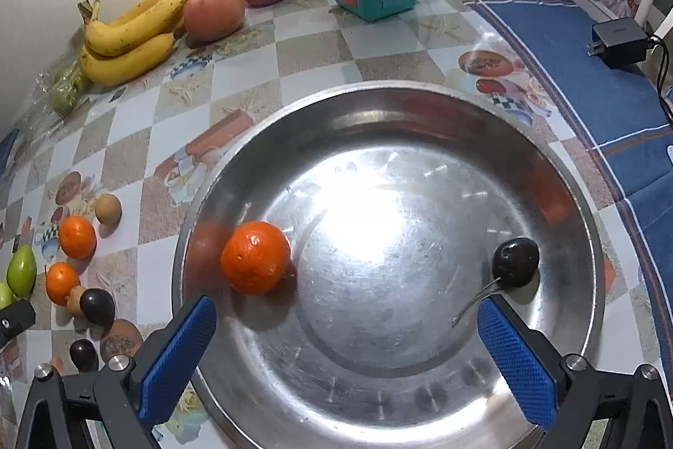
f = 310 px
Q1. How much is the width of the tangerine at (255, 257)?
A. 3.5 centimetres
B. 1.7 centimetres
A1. A.

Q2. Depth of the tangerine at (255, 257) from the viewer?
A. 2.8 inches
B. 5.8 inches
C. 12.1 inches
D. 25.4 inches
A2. B.

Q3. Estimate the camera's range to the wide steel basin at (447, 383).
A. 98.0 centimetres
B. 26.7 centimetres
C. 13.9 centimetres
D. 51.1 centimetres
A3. C.

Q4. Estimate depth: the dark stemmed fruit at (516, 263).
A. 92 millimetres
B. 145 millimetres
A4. B.

